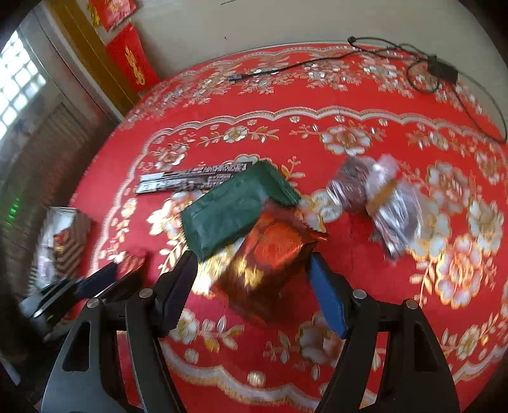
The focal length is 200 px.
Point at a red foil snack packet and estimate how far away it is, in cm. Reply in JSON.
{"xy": [277, 247], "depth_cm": 10.5}
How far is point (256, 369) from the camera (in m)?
0.097
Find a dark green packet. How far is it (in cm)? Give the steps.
Pixel: (226, 213)
Edge pixels: (186, 238), (284, 178)
Size in the image = sqrt((284 - 186)^2 + (238 - 178)^2) = 115 px
Physical size: about 9.5 cm
Depth = focal length * physical size / size in the image = 200 * 9.5 / 115 = 16.5 cm
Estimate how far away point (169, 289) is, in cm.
7.6
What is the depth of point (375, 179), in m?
0.098
